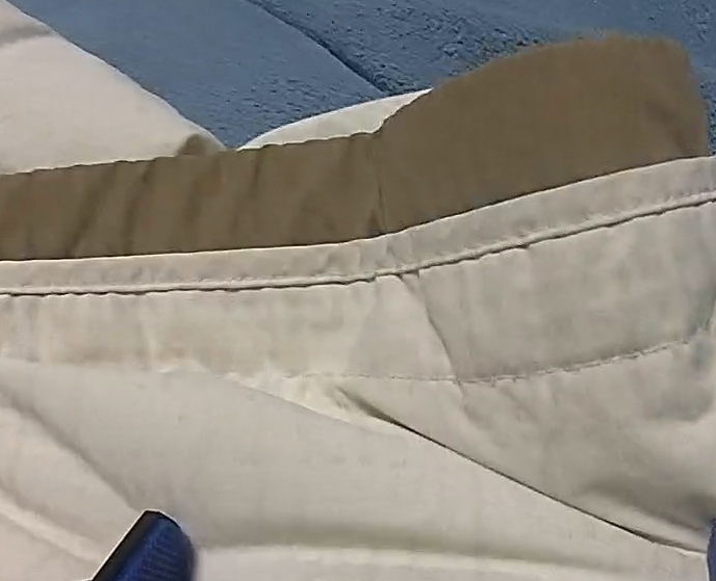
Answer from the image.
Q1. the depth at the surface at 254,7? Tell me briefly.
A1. Maybe 25.6 cm.

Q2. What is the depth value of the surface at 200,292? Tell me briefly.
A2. 12.7 cm.

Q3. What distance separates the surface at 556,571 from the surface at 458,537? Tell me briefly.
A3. Around 1.7 cm.

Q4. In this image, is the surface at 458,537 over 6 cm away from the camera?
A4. yes

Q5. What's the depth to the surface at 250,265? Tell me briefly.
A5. 12.6 cm, roughly.

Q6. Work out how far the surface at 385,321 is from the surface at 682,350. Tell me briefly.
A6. Just about 5.1 cm.

